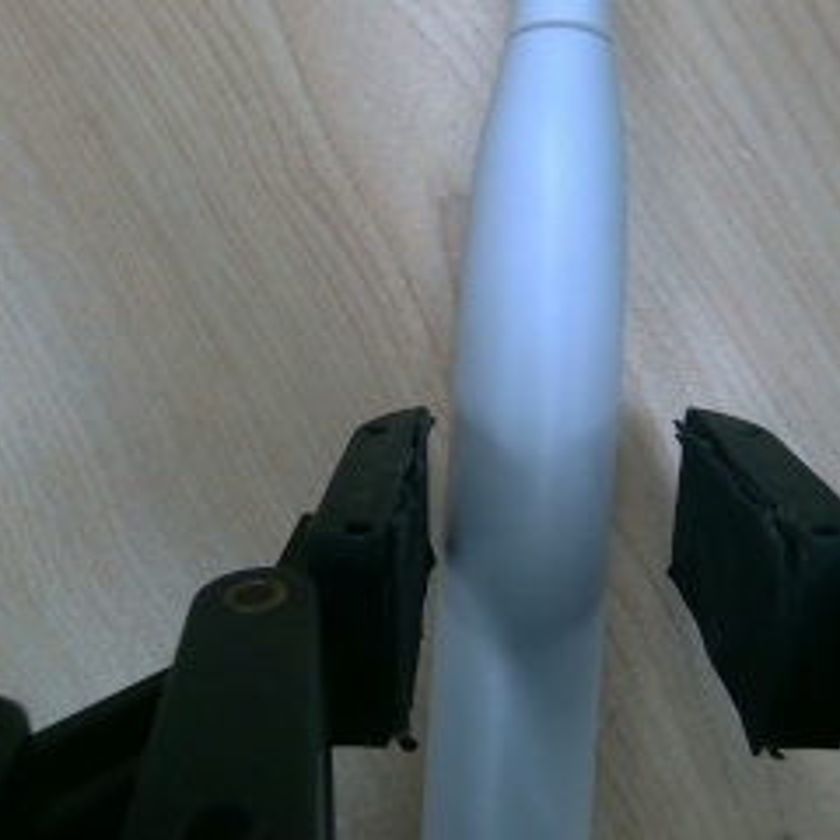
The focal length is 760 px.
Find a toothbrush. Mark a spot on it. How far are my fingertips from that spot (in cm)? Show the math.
Where the fingertips would meet: pixel (548, 463), depth ≈ 11.2 cm
Toothbrush: pixel (519, 635), depth ≈ 8.8 cm
Ahead = object depth - fingertip depth = 8.8 - 11.2 = -2.4 cm
Right of the fingertips ≈ -0.5 cm
Down from the fingertips ≈ 1.9 cm
Total distance = √(ahead² + right² + down²) = √((-2.4)² + (-0.5)² + 1.9²) = 3.1 cm
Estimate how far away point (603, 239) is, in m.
0.09
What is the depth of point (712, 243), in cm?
12.5
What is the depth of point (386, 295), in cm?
12.7
